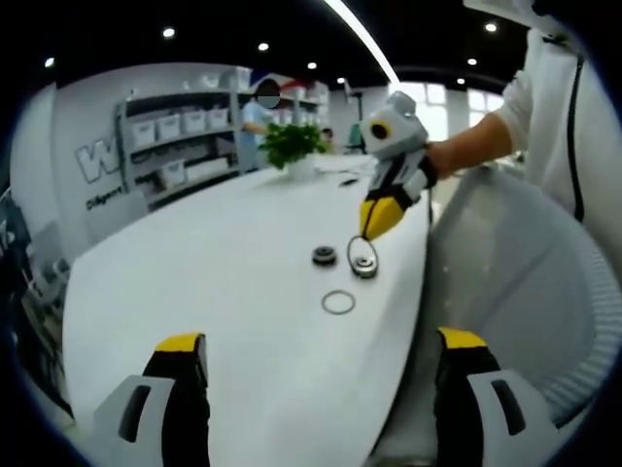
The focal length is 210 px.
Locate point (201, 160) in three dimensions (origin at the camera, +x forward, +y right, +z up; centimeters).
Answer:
(245.9, -162.5, 110.8)

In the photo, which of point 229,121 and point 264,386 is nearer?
point 264,386

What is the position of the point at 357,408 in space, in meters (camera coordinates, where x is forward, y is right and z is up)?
(0.138, 0.037, -0.154)

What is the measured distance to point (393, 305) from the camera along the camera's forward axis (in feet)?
0.816

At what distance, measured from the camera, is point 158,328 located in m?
0.219

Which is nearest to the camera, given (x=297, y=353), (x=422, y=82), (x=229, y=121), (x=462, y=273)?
(x=297, y=353)

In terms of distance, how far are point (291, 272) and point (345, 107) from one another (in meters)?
5.577

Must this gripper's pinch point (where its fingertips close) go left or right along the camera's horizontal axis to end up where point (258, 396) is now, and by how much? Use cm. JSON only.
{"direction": "left", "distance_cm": 6.0}

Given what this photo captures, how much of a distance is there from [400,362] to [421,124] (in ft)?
0.916

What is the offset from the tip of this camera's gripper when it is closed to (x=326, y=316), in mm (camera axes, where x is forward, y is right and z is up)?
(131, 9, -40)

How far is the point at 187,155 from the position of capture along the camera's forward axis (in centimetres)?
224.8

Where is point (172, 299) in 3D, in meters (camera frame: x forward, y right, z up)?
(0.278, -0.244, -0.104)

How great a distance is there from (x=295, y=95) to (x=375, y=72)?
2586 millimetres

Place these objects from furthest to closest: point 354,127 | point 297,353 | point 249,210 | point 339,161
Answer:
point 354,127, point 339,161, point 249,210, point 297,353

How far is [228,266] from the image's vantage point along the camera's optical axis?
0.360 metres

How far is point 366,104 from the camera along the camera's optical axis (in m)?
4.477

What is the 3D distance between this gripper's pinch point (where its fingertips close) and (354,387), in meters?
0.100

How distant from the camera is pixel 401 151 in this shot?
22.7 centimetres

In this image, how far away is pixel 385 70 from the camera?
308.6cm

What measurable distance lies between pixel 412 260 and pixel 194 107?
3.037 meters

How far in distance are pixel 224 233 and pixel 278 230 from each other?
0.145m

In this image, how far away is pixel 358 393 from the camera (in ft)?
0.498

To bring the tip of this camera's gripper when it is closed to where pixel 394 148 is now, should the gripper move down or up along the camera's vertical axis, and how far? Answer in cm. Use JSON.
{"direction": "up", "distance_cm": 17.1}

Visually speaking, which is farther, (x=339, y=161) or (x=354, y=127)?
(x=354, y=127)

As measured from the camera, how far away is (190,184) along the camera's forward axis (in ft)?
6.598

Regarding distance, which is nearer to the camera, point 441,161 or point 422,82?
point 441,161

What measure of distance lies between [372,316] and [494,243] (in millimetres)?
187
